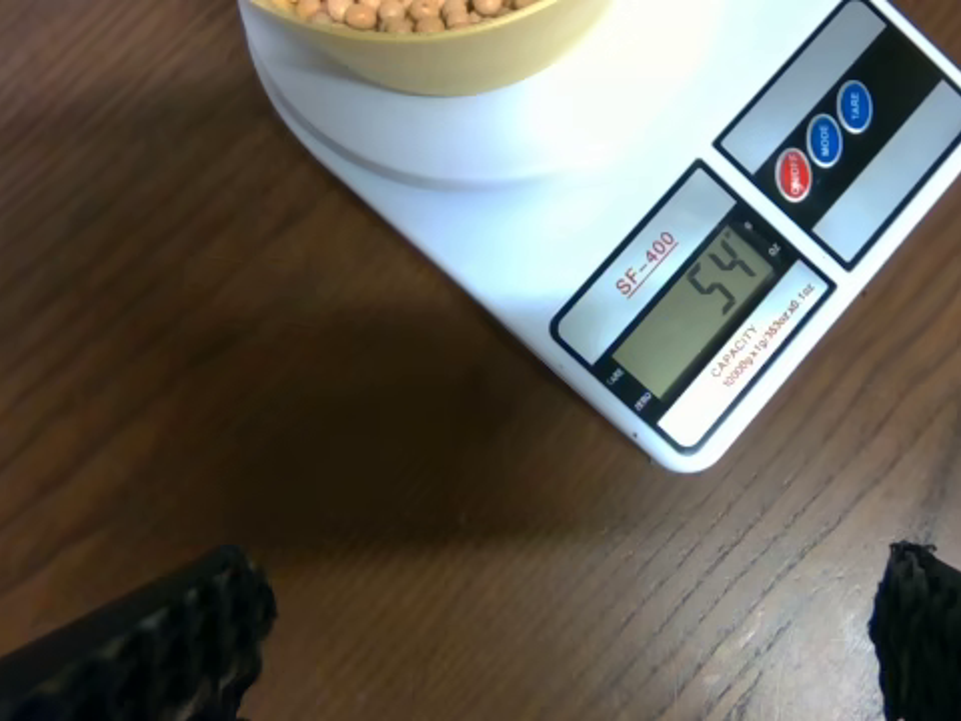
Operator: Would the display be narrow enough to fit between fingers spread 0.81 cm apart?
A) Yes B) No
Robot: B
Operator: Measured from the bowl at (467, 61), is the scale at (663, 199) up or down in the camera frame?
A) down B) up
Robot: A
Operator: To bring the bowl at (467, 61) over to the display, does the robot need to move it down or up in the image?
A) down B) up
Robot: A
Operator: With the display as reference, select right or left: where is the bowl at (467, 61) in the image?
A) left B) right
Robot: A
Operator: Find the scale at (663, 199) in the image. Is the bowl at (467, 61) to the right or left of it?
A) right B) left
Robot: B
